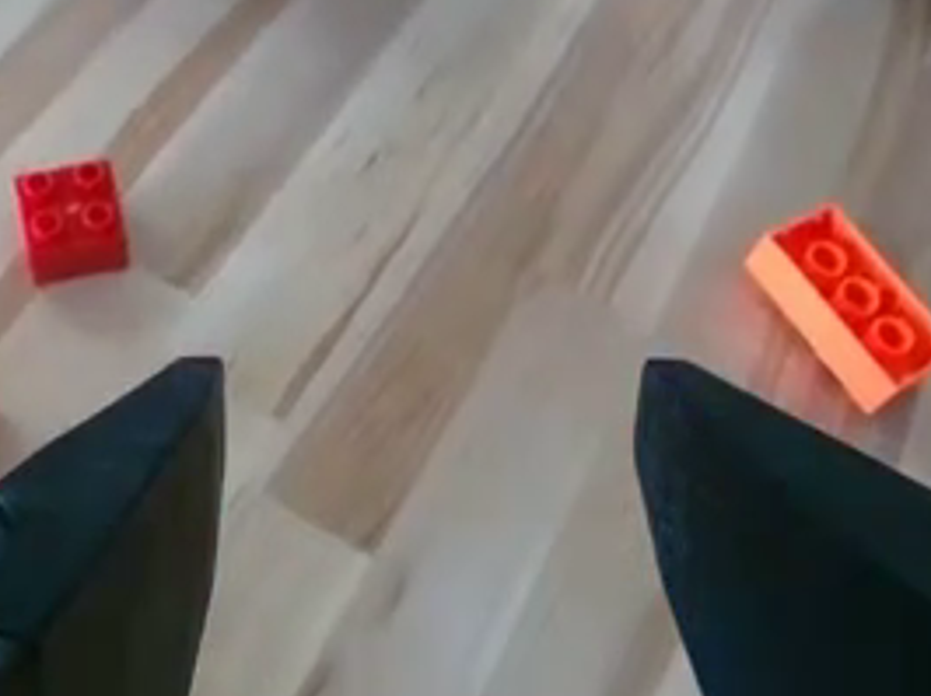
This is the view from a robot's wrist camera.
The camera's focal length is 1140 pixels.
The span of the orange block at column 817, row 267 along its longest direction is 2.6 in.
The orange block at column 817, row 267 appears at a camera distance of 14.7 in.
A grasp on the orange block at column 817, row 267 requires a jaw opening of about 1.5 in.
